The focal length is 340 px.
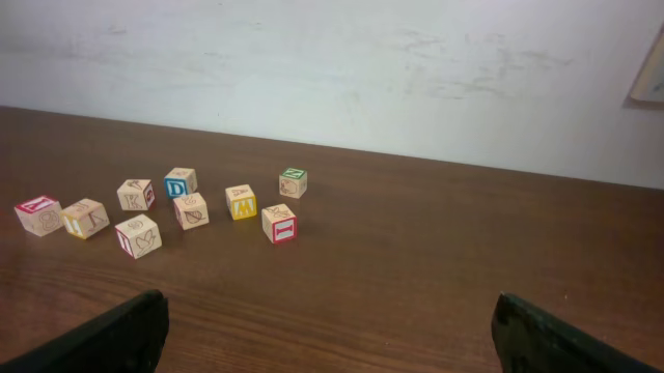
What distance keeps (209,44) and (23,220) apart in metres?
0.389

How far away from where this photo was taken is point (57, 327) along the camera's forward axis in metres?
0.276

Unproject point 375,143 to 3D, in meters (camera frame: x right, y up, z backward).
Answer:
(0.085, 0.078, -0.625)

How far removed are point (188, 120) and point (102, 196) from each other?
0.272 meters

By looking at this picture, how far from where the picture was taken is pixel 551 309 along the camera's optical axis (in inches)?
12.61

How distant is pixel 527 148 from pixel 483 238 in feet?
0.843

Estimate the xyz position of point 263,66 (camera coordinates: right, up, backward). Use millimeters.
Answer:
(-117, 211, -596)

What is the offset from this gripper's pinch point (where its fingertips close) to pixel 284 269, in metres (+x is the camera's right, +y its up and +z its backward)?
(-0.046, -0.052, -0.254)

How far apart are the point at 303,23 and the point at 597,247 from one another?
0.523 meters

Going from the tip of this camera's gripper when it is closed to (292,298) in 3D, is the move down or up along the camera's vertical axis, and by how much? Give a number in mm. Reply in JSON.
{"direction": "down", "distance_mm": 71}

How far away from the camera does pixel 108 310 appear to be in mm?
293

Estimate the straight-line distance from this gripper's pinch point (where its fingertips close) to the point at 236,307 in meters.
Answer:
0.237

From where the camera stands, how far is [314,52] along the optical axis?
0.566 metres

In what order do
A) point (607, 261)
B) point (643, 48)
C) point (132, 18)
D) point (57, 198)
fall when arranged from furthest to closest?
1. point (132, 18)
2. point (643, 48)
3. point (57, 198)
4. point (607, 261)

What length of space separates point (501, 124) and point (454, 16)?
194 millimetres

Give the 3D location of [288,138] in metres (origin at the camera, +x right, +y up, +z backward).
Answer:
(-0.078, 0.092, -0.654)

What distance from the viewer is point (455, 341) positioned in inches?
11.19

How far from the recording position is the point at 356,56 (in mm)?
557

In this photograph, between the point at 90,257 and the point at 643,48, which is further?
the point at 643,48

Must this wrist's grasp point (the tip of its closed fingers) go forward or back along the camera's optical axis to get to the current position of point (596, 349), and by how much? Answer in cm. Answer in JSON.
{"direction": "back", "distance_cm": 3.2}

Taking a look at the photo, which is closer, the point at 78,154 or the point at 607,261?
the point at 607,261

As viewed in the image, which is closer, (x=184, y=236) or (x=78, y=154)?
(x=184, y=236)

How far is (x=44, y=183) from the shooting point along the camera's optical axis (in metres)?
0.467

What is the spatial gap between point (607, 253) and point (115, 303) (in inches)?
21.15

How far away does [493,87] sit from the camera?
53.8cm

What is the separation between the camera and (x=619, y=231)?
17.43 inches

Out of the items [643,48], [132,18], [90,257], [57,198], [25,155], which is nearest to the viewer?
[90,257]
